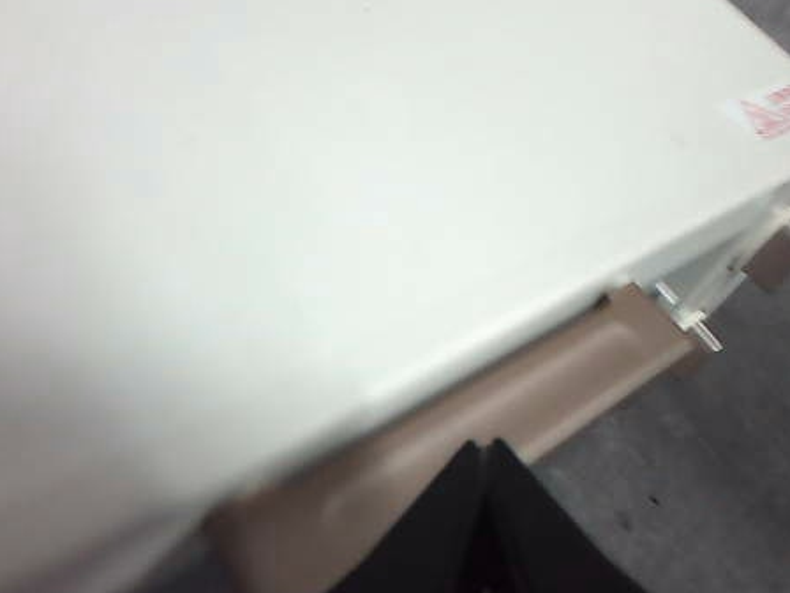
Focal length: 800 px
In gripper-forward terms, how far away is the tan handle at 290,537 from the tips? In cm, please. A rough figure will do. 3 centimetres
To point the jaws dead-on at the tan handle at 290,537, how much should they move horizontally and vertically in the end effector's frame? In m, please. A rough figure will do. Left: 0.04 metres / down: 0.04 metres
